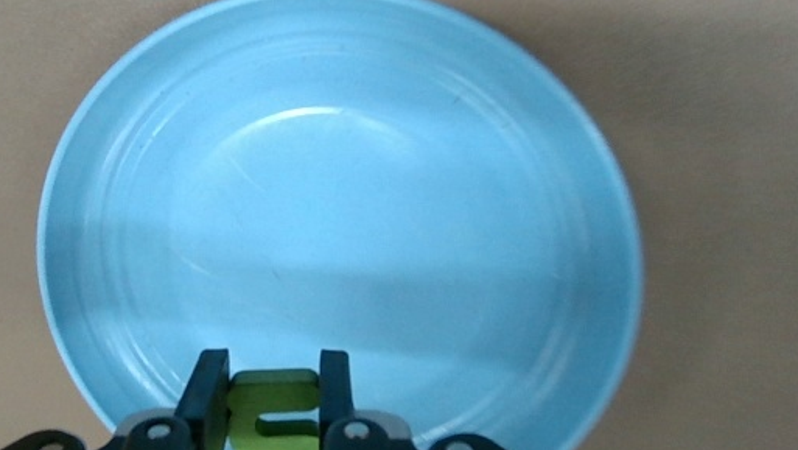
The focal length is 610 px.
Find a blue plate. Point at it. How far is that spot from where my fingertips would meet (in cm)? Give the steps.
Where the fingertips would meet: pixel (272, 407), depth ≈ 16.4 cm
Blue plate: pixel (316, 165), depth ≈ 21.0 cm
Ahead = object depth - fingertip depth = 21.0 - 16.4 = 4.6 cm
Right of the fingertips ≈ 1.3 cm
Down from the fingertips ≈ -6.7 cm
Total distance = √(ahead² + right² + down²) = √(4.6² + 1.3² + (-6.7)²) = 8.2 cm
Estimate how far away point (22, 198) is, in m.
0.233
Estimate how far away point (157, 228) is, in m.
0.223
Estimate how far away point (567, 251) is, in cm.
20.1
